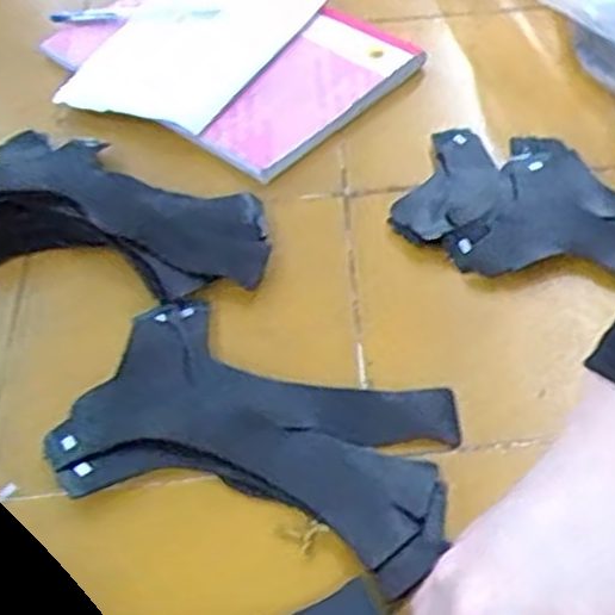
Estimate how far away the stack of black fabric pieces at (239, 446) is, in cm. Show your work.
Edges: (61, 422), (446, 548)
Physical size ≈ 20.9 cm
Size in pixels = √((446 − 61)² + (548 − 422)²) = 405 px
Focal length ≈ 880 px
Distance from the camera = focal length × physical size ÷ size in pixels = 880 × 20.9 ÷ 405 = 45.4 cm
